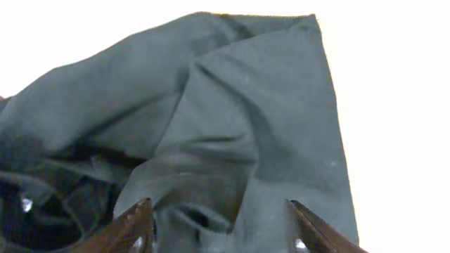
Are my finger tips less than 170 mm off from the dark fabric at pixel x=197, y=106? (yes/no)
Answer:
yes
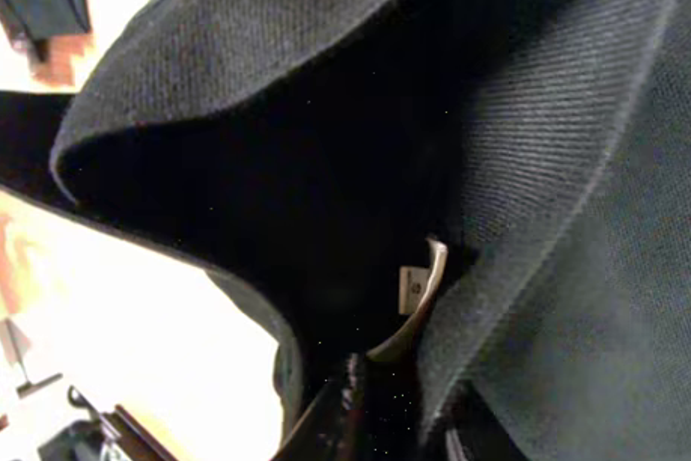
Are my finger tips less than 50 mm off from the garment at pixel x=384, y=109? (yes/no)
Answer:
no
